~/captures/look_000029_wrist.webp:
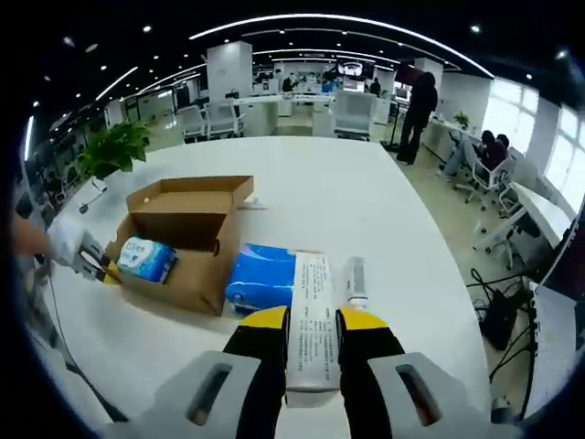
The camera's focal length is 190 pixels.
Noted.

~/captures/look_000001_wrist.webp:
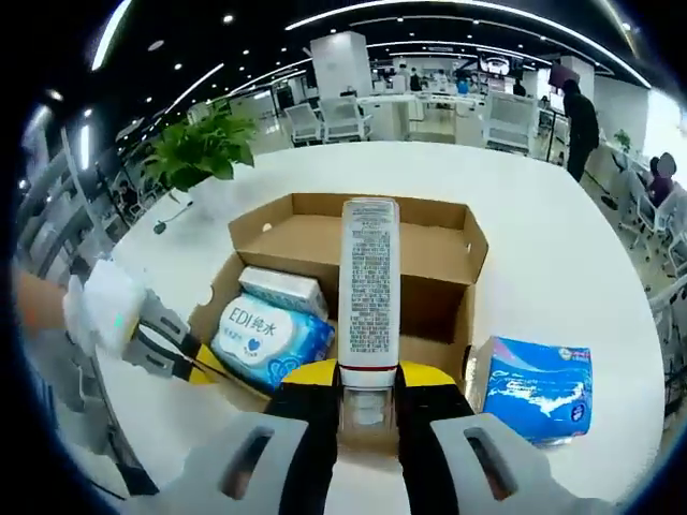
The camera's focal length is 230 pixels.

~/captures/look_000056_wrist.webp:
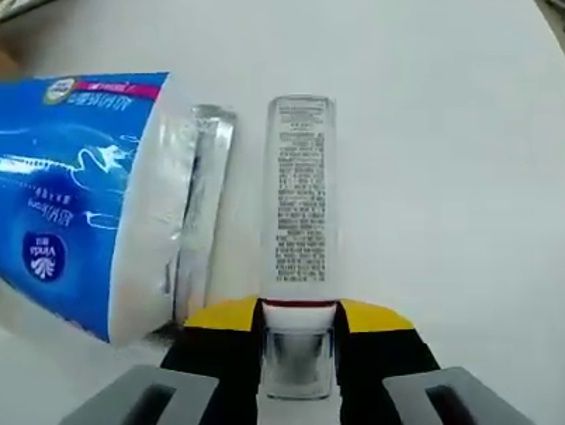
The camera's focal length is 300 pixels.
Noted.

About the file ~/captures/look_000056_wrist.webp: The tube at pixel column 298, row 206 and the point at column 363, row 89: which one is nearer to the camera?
the tube at pixel column 298, row 206
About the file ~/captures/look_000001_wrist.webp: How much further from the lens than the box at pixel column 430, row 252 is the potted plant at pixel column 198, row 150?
approximately 0.178 m
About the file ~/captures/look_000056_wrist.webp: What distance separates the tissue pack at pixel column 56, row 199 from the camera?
approximately 0.075 m
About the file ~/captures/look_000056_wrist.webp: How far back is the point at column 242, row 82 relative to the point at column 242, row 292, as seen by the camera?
approximately 0.022 m
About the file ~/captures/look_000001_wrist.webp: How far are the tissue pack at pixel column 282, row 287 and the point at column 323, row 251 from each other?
approximately 0.065 m
